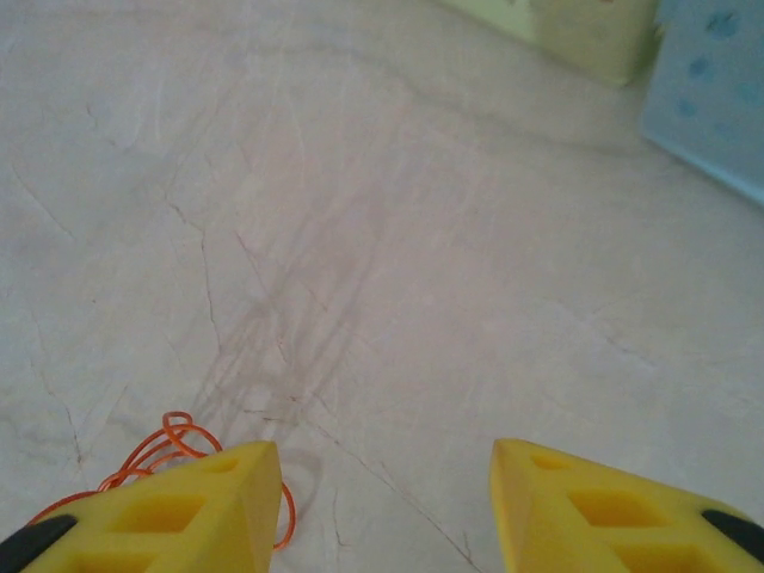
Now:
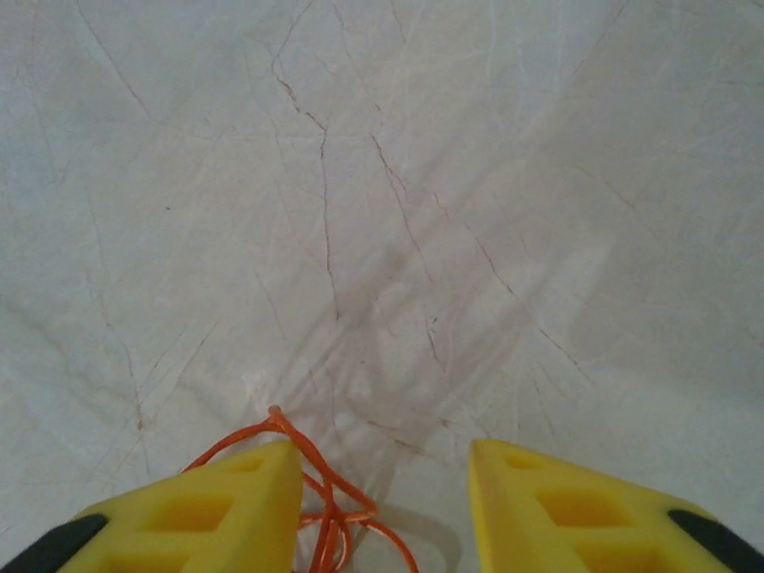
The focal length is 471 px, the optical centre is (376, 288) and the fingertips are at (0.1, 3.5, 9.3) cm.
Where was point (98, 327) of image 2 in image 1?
[41, 397]
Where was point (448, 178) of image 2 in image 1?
[283, 249]
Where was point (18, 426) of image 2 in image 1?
out of view
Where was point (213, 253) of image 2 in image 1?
[129, 325]
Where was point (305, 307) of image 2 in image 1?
[198, 347]
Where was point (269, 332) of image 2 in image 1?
[174, 369]
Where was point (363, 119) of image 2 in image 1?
[228, 222]
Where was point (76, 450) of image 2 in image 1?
[26, 492]
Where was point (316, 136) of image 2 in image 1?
[198, 236]
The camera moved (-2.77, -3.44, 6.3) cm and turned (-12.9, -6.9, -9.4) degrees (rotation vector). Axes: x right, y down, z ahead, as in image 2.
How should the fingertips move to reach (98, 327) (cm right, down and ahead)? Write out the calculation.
Same point in image 1: (41, 397)
Lens distortion: small
With the camera's turn undone = (41, 397) rotated by (12.9, 6.9, 9.4) degrees = (120, 239)
Parallax in y = 239 - 327 = -88 px
Pixels from centre = 239 - 288 = -49 px
Depth = (focal length * move down - pixels from centre * move ahead) / parallax = (471 * (-3.44) - (-49) * 6.3) / (-88) = (-1620.24 - (-308.7)) / (-88) = -1311.54 / (-88) = 14.9 cm
Right of the camera = (x - centre x) * depth / focal length = (98 - 376) * 14.9 / 471 = -8.8 cm
Down from the camera = (y - centre y) * depth / focal length = (327 - 288) * 14.9 / 471 = 1.2 cm
From the fingertips = (right, down, depth) - fingertips = (-8.8, 1.2, 14.9) - (0.1, 3.5, 9.3) = (-8.9, -2.3, 5.6) cm
Would closing now pinch that exact spot? no
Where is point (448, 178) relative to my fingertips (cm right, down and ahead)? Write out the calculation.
Same point in image 1: (283, 249)
Lens distortion: small
With the camera's turn undone = (283, 249) rotated by (12.9, 6.9, 9.4) degrees = (354, 129)
Parallax in x = 354 - 448 = -94 px
Pixels from centre = 354 - 376 = -22 px
Depth = (focal length * move right - pixels from centre * move ahead) / parallax = (471 * (-2.77) - (-22) * 6.3) / (-94) = (-1304.67 - (-138.6)) / (-94) = -1166.07 / (-94) = 12.4 cm
Right of the camera = (x - centre x) * depth / focal length = (448 - 376) * 12.4 / 471 = 1.9 cm
Down from the camera = (y - centre y) * depth / focal length = (178 - 288) * 12.4 / 471 = -2.9 cm
From the fingertips = (right, down, depth) - fingertips = (1.9, -2.9, 12.4) - (0.1, 3.5, 9.3) = (1.8, -6.4, 3.1) cm
Would closing now pinch that exact spot? no
